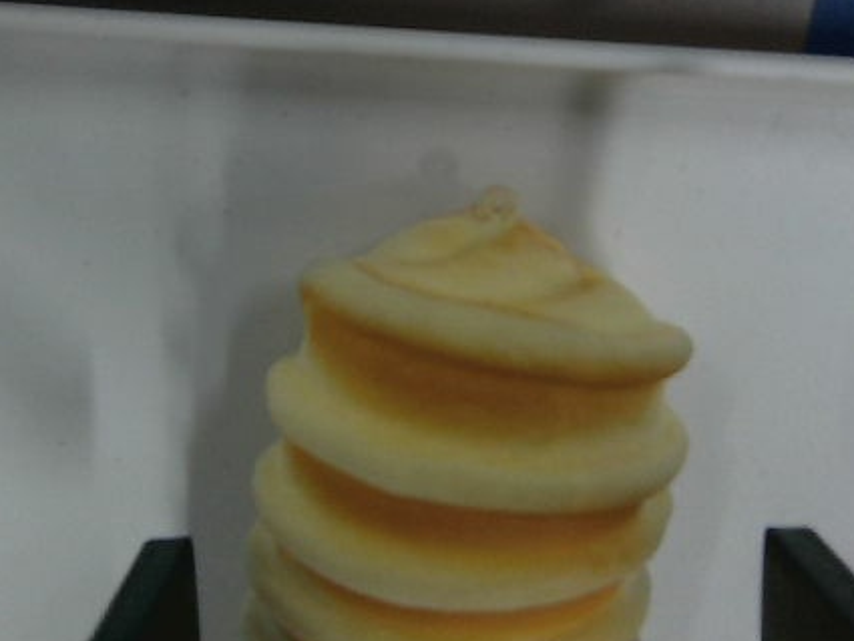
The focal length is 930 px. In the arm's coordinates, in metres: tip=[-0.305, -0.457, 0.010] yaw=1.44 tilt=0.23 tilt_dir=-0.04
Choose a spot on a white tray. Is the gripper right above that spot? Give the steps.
White tray: pixel (41, 222)
Where the gripper would land: (472, 553)
Offset right in the picture ≈ -0.069 m
Offset up in the picture ≈ 0.057 m
Picture right, in the arm's axes = (cos(yaw), sin(yaw)) = (cos(1.44), sin(1.44)) = (0.130, 0.991)
Picture up, in the arm's axes = (-sin(yaw), cos(yaw)) = (-0.991, 0.130)
Move = offset right × picture right + offset up × picture up = -0.069 × (0.130, 0.991) + 0.057 × (-0.991, 0.130) = (-0.065, -0.061) m
Goal = tip + move = (-0.305, -0.457) + (-0.065, -0.061) = (-0.370, -0.518) m
Length of the move = √((-0.065)² + (-0.061)²) = 0.089 m
Lined up (within 0.02 m)? 0.089 ≥ 0.02, so no
